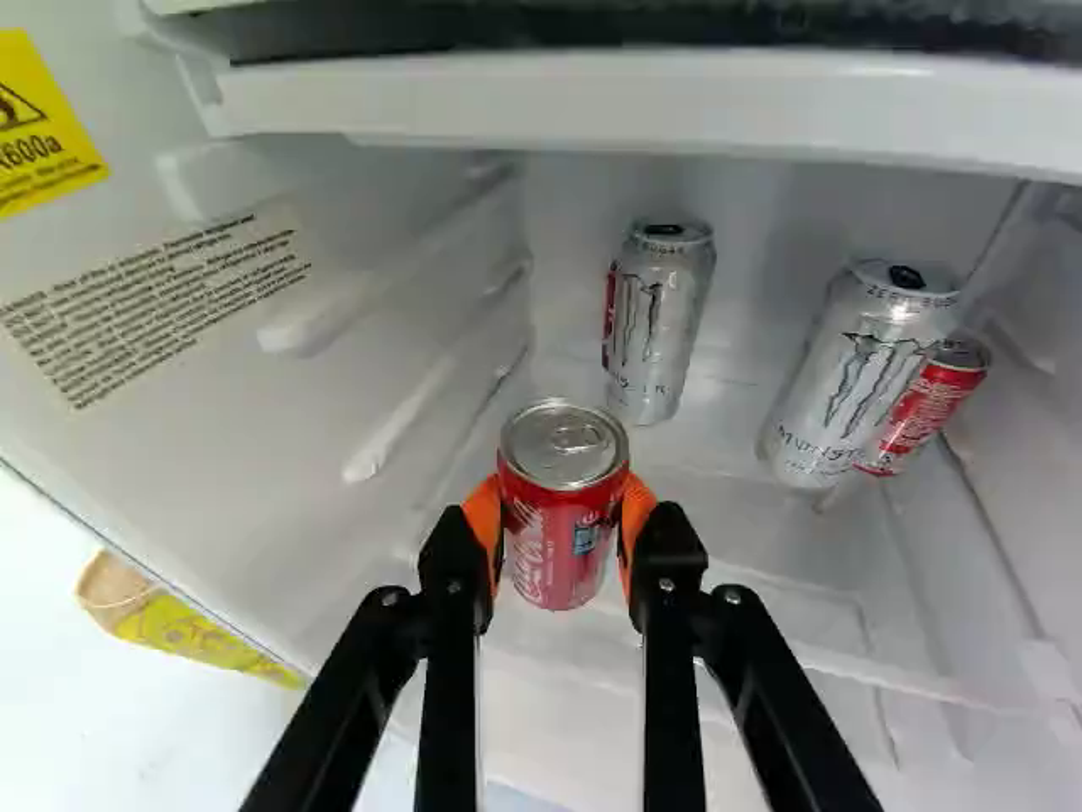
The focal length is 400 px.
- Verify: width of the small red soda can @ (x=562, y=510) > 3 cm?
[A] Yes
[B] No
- A
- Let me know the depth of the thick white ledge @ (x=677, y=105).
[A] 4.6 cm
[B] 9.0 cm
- B
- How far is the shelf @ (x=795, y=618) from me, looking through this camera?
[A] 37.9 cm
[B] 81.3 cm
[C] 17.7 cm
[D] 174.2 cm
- A
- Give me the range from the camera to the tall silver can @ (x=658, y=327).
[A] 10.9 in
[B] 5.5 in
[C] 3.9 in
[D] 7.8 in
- A
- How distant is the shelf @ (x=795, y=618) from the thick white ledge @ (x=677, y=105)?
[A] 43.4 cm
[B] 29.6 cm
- A
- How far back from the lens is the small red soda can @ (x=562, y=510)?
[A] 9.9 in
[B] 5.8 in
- B
